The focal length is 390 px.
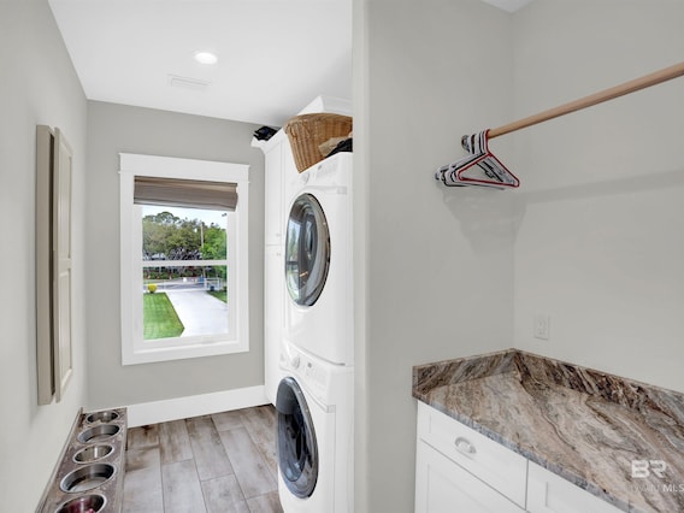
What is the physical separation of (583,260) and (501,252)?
0.34m

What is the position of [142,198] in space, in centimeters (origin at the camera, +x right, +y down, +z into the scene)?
(-165, -48, 315)

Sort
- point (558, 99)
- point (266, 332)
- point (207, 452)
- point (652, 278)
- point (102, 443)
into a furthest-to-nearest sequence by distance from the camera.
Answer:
point (266, 332)
point (207, 452)
point (102, 443)
point (558, 99)
point (652, 278)

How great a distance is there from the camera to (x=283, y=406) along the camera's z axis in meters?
2.03

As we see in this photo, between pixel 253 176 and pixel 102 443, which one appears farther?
pixel 253 176

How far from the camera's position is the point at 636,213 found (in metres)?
1.49

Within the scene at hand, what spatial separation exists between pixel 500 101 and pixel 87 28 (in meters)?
2.15

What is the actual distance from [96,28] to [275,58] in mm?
951

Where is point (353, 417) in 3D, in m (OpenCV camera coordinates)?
(0.05, 0.69, 1.67)

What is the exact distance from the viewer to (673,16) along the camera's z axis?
1.39 m

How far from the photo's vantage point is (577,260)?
1.68 metres

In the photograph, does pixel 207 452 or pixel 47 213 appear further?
pixel 207 452

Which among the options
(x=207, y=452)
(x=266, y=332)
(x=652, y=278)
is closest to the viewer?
(x=652, y=278)

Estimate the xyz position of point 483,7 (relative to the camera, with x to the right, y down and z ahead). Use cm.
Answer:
(66, -116, 184)

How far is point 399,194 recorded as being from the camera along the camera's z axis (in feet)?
5.29

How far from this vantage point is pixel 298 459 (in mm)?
1881

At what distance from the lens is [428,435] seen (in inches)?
62.6

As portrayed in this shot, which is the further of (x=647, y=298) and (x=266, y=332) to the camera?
(x=266, y=332)

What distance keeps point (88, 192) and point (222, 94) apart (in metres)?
1.29

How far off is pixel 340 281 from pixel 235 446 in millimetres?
1903

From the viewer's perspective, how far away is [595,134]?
1613 millimetres

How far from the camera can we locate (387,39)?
158 cm

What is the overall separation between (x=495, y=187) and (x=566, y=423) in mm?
949
